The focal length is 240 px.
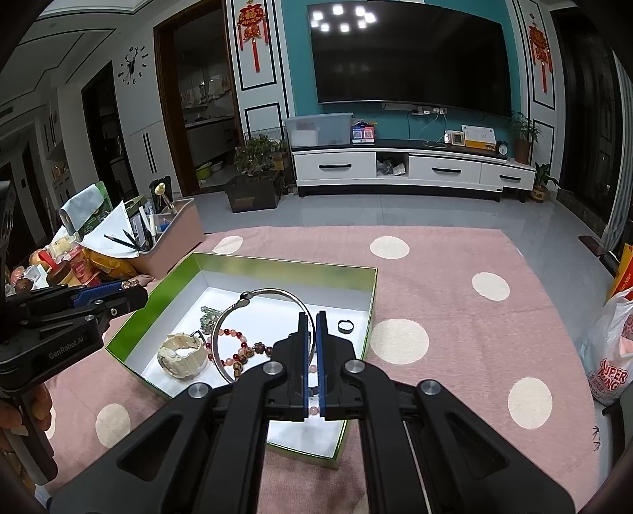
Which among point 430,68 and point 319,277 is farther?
point 430,68

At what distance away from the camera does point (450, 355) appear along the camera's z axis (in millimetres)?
239

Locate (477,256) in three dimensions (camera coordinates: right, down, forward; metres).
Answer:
(0.297, 0.000, 0.380)

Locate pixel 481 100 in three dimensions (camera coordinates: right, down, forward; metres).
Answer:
(1.352, -1.267, 1.333)

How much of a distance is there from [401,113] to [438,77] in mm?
468

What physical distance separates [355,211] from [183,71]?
12.063 feet

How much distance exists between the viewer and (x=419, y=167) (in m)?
1.58

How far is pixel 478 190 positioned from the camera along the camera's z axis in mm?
1588

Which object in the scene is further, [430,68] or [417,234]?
[430,68]

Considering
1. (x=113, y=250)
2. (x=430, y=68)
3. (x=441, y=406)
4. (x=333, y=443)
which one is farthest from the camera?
(x=430, y=68)

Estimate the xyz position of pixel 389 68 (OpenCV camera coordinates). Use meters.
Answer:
(0.565, -1.436, 1.388)

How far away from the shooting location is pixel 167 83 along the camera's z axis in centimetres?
171.4

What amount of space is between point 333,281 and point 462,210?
161.9cm

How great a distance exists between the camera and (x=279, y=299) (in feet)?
1.14

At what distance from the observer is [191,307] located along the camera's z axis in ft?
1.14

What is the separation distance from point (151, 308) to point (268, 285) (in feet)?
0.56

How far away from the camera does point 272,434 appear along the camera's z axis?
18.9 centimetres

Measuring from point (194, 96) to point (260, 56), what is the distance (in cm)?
246.4

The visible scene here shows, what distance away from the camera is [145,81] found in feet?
5.26

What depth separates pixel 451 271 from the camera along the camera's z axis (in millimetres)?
357

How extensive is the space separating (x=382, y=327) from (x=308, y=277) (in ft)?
0.37

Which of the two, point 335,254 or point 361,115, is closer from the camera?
point 335,254

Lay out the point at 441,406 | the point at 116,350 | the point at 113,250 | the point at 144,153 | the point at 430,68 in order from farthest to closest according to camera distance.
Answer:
the point at 144,153 > the point at 430,68 > the point at 113,250 > the point at 116,350 > the point at 441,406
